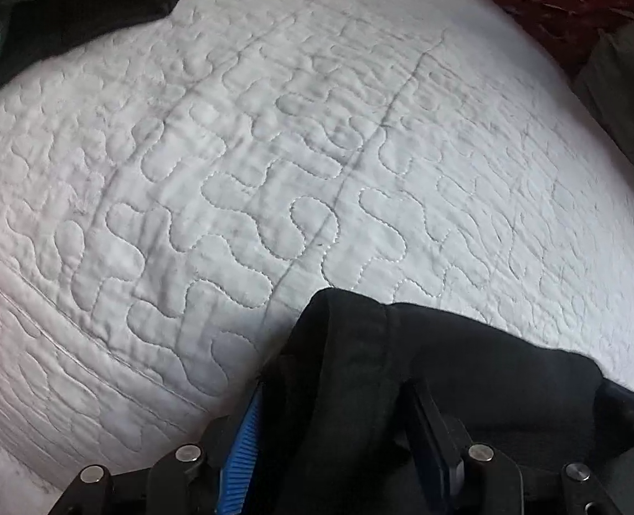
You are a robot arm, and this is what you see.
How far off is the white quilted bed at pixel x=268, y=169 from the surface at x=380, y=209? Tell me briefly.
Answer:
Roughly 5.5 centimetres in a straight line.
Which one is closer to the lens, the surface at x=538, y=487 or the white quilted bed at pixel x=268, y=169, in this image? Tell me briefly.
Answer:
The surface at x=538, y=487, I think.
Distance from camera: which is greater, the surface at x=226, y=400 or the surface at x=165, y=476? Answer in a sentence.
Answer:
The surface at x=226, y=400 is deeper.
I'd like to know which is nearer the camera: the surface at x=315, y=275 or the surface at x=542, y=307. Answer in a sentence.
Answer:
The surface at x=315, y=275 is the nearer one.
